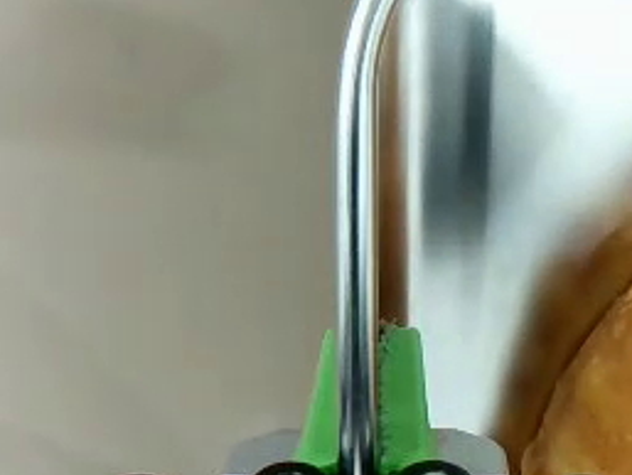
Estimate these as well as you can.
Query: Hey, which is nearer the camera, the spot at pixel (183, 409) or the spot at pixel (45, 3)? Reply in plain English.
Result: Looking at the spot at pixel (183, 409) and the spot at pixel (45, 3), what sits nearer the lens is the spot at pixel (45, 3).
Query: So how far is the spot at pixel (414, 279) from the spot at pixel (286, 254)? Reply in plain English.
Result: The vector from the spot at pixel (414, 279) to the spot at pixel (286, 254) has a length of 31 mm.
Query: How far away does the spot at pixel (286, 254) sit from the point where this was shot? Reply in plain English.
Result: The distance between the lens and the spot at pixel (286, 254) is 200 mm.
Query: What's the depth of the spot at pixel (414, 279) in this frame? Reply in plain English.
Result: The distance between the lens and the spot at pixel (414, 279) is 187 mm.
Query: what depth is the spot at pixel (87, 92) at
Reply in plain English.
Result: The spot at pixel (87, 92) lies at roughly 185 mm from the camera.
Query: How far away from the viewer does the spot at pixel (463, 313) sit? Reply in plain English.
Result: The z-distance from the camera to the spot at pixel (463, 313) is 191 mm.
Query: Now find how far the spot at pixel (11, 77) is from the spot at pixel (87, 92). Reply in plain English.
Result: The 3D distance between the spot at pixel (87, 92) and the spot at pixel (11, 77) comes to 18 mm.
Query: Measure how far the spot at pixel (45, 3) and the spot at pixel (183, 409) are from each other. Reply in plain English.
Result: The real-world distance between the spot at pixel (45, 3) and the spot at pixel (183, 409) is approximately 103 mm.
